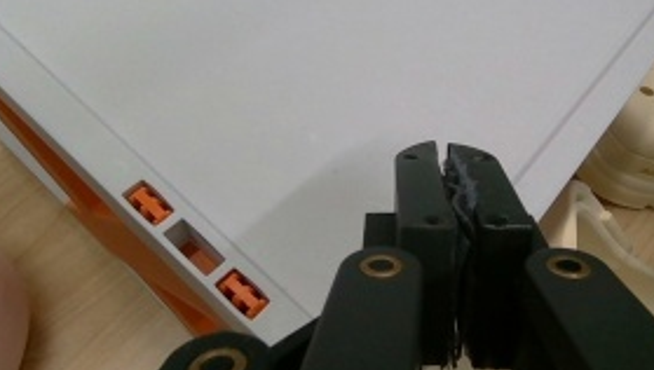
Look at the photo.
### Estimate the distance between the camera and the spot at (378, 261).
I'd say 7.3 centimeters.

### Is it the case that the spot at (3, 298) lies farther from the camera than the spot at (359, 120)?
yes

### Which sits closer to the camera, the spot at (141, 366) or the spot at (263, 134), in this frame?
the spot at (263, 134)

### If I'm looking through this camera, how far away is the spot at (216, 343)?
6.4 centimeters, roughly.

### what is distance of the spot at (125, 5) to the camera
I'd estimate 13.2 centimeters.

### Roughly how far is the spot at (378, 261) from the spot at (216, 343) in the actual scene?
Around 2.4 centimeters.

